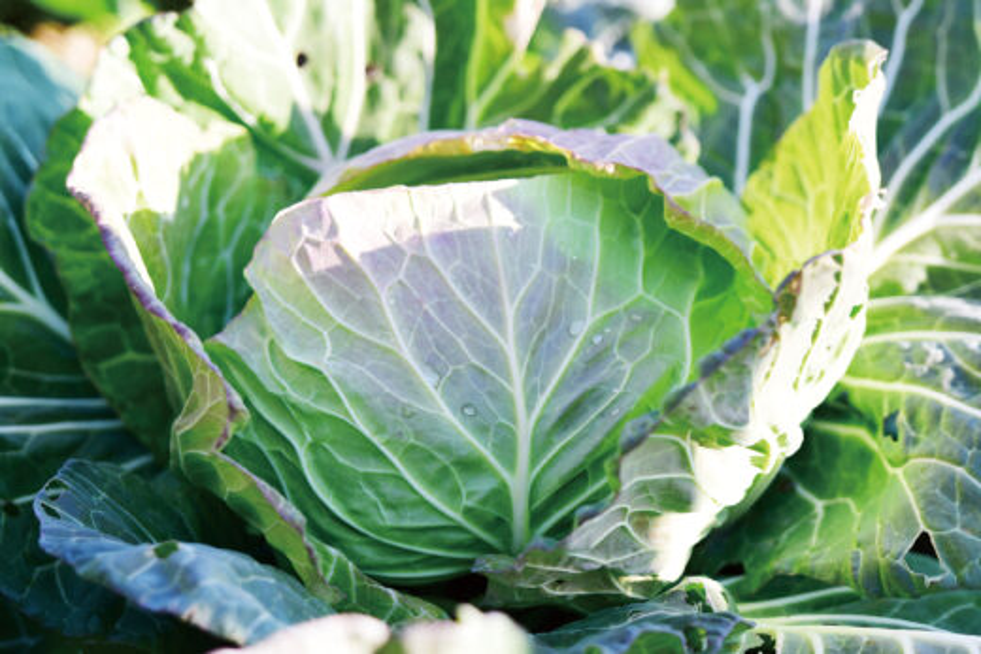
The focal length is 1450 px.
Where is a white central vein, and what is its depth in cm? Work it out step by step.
Location: (521, 404)
Edge pixels: (487, 204), (521, 547)
Size in the image = √((521 - 487)² + (547 - 204)²) = 345 px
Physical size ≈ 12.1 cm
Distance from the camera = focal length · physical size / size in the image = 1450 · 12.1 / 345 = 50.9 cm
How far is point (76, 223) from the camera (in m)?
0.576
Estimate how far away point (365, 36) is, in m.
0.622
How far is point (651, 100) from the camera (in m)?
0.639
